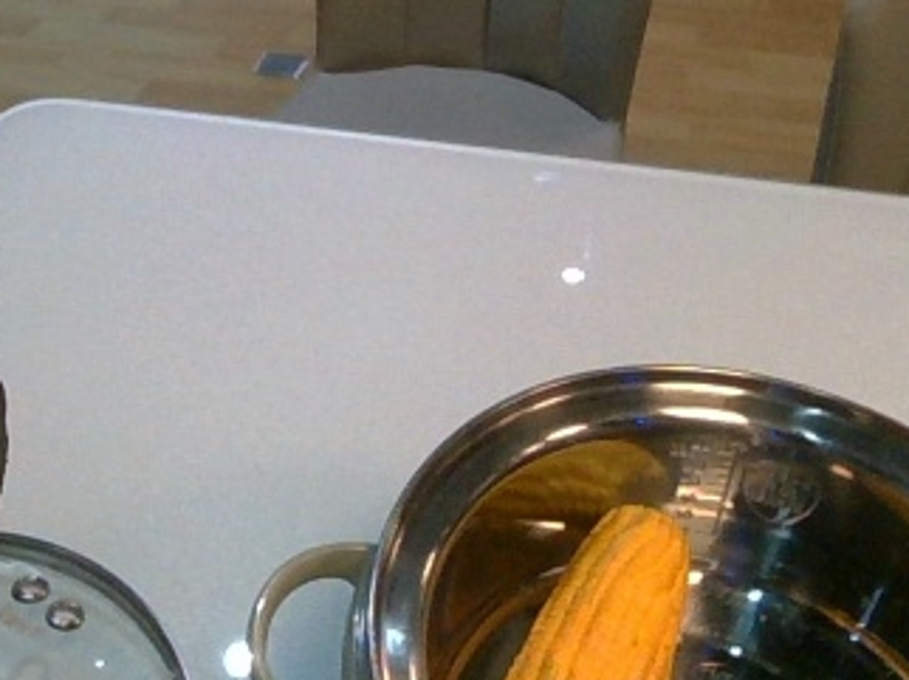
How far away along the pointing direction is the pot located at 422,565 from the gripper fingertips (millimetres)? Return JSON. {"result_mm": 169}
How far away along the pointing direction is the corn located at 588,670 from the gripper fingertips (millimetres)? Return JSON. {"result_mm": 138}
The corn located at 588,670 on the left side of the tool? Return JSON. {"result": false}
